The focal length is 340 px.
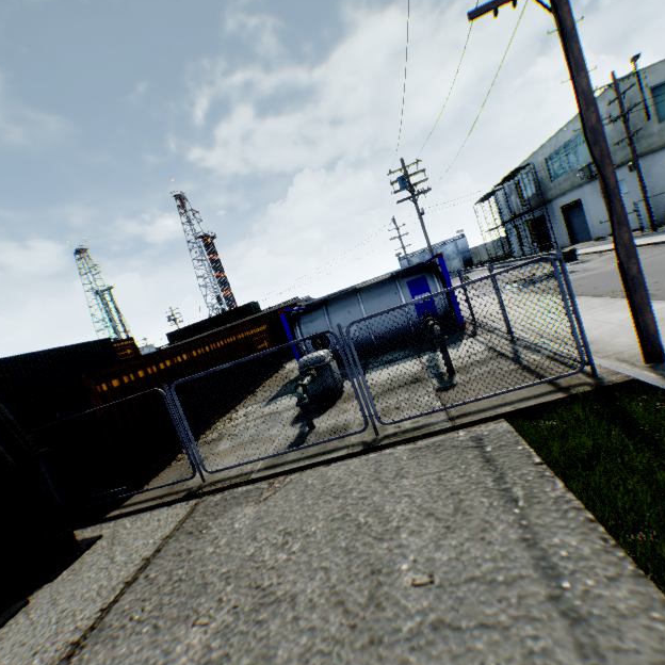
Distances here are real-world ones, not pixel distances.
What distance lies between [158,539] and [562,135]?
38.6 m

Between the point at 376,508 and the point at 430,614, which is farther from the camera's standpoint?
the point at 376,508

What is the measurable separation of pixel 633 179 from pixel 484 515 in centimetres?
3115

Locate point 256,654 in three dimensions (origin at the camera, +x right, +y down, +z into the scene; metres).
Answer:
(-0.53, 2.23, 2.34)

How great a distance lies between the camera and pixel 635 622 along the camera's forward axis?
1.80 metres

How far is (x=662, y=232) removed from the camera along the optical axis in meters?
20.0

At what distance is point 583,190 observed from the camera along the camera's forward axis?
2935 cm

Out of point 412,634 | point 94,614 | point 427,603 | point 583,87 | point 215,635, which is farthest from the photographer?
point 583,87

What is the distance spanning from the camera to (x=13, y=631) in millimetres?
3518

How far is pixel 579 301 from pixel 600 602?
11413 mm

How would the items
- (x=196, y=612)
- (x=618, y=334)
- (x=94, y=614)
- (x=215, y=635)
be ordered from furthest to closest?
(x=618, y=334) → (x=94, y=614) → (x=196, y=612) → (x=215, y=635)

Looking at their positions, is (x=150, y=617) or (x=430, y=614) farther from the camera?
(x=150, y=617)

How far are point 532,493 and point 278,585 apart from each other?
2307 mm

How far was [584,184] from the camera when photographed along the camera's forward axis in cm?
2899

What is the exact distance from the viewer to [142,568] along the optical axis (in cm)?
384

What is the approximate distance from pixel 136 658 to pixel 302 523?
1.64 metres

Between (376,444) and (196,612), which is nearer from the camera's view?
(196,612)

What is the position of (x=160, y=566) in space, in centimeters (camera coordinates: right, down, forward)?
(-192, 261, 376)

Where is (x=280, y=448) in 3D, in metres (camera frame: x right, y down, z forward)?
(-1.14, 2.54, 7.44)

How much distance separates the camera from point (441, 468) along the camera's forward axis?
375 centimetres

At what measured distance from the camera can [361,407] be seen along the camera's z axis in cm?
631

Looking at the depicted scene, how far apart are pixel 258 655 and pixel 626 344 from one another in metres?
7.64

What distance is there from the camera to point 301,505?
398 cm
